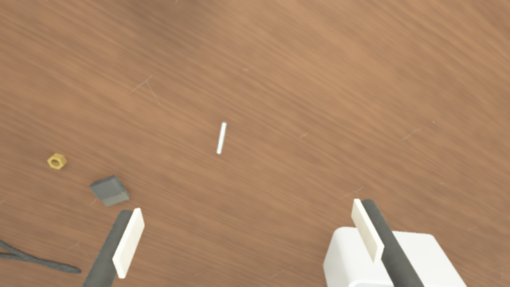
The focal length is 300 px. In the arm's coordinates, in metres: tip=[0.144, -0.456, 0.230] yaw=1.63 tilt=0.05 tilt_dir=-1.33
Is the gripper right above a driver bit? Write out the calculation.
Driver bit: at (221, 137)
Where the gripper would land: (252, 89)
Gap right in the image ≈ -0.030 m
Gap up in the image ≈ -0.043 m
Image right, in the arm's axes = (cos(yaw), sin(yaw)) = (cos(1.63), sin(1.63)) = (-0.059, 0.998)
Image up, in the arm's axes = (-sin(yaw), cos(yaw)) = (-0.998, -0.059)
Move = gap right · image right + gap up · image up = -0.030 · (-0.059, 0.998) + (-0.043) · (-0.998, -0.059) = (0.045, -0.027) m
New position = tip + move = (0.144, -0.456) + (0.045, -0.027) = (0.189, -0.483) m
Length of the move = √(0.045² + (-0.027)²) = 0.052 m
Lined up (within 0.02 m)? 0.052 ≥ 0.02, so no
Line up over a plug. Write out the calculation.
Plug: at (110, 190)
Where the gripper would land: (252, 89)
Gap right in the image ≈ -0.144 m
Gap up in the image ≈ -0.099 m
Image right, in the arm's axes = (cos(yaw), sin(yaw)) = (cos(1.63), sin(1.63)) = (-0.059, 0.998)
Image up, in the arm's axes = (-sin(yaw), cos(yaw)) = (-0.998, -0.059)
Move = gap right · image right + gap up · image up = -0.144 · (-0.059, 0.998) + (-0.099) · (-0.998, -0.059) = (0.107, -0.138) m
New position = tip + move = (0.144, -0.456) + (0.107, -0.138) = (0.251, -0.594) m
Length of the move = √(0.107² + (-0.138)²) = 0.175 m
Already lined up (within 0.02 m)? 0.175 ≥ 0.02, so no
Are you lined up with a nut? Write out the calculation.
Nut: at (56, 163)
Where the gripper would land: (252, 89)
Gap right in the image ≈ -0.194 m
Gap up in the image ≈ -0.071 m
Image right, in the arm's axes = (cos(yaw), sin(yaw)) = (cos(1.63), sin(1.63)) = (-0.059, 0.998)
Image up, in the arm's axes = (-sin(yaw), cos(yaw)) = (-0.998, -0.059)
Move = gap right · image right + gap up · image up = -0.194 · (-0.059, 0.998) + (-0.071) · (-0.998, -0.059) = (0.082, -0.189) m
New position = tip + move = (0.144, -0.456) + (0.082, -0.189) = (0.226, -0.645) m
Length of the move = √(0.082² + (-0.189)²) = 0.206 m
Lined up (within 0.02 m)? 0.206 ≥ 0.02, so no
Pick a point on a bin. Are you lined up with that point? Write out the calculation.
Bin: at (358, 267)
Where the gripper would land: (252, 89)
Gap right in the image ≈ 0.100 m
Gap up in the image ≈ -0.161 m
Image right, in the arm's axes = (cos(yaw), sin(yaw)) = (cos(1.63), sin(1.63)) = (-0.059, 0.998)
Image up, in the arm's axes = (-sin(yaw), cos(yaw)) = (-0.998, -0.059)
Move = gap right · image right + gap up · image up = 0.100 · (-0.059, 0.998) + (-0.161) · (-0.998, -0.059) = (0.155, 0.109) m
New position = tip + move = (0.144, -0.456) + (0.155, 0.109) = (0.299, -0.347) m
Length of the move = √(0.155² + 0.109²) = 0.189 m
Lined up (within 0.02 m)? 0.189 ≥ 0.02, so no
